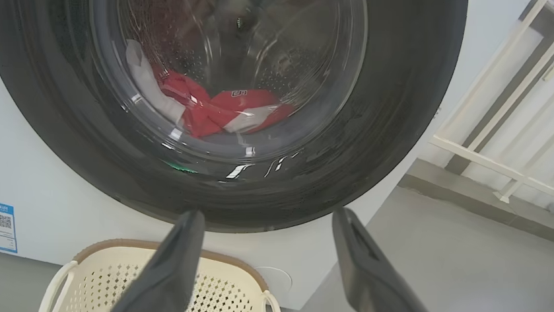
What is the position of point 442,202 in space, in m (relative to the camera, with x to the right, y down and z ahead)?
(0.781, 0.220, 1.482)

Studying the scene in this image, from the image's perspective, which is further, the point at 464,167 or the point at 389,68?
the point at 464,167

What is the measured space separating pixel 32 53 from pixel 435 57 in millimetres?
417

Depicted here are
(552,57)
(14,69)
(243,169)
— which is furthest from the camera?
(552,57)

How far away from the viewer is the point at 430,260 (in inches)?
42.90

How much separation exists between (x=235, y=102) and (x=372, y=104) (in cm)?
18.6

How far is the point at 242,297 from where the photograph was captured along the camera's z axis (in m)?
0.534

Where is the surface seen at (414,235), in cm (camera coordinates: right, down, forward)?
(51.8, 30.0, 117.4)

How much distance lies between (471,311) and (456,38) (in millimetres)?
990

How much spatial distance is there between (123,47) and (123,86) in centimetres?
4.7

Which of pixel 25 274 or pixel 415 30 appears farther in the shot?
pixel 25 274

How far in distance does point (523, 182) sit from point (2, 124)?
188.6cm

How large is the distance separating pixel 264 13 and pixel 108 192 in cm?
29.6

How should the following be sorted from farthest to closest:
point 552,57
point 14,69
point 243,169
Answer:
point 552,57, point 243,169, point 14,69

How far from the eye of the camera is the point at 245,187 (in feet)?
1.483

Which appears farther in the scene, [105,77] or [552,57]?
[552,57]

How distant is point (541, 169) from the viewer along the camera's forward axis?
1.489 metres

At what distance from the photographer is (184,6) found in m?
0.377

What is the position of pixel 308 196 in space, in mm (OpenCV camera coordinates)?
(44, 57, 445)

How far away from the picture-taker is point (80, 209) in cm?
45.8

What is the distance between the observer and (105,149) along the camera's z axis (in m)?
0.408

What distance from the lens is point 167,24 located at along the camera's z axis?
1.272 ft

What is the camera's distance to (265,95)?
453mm
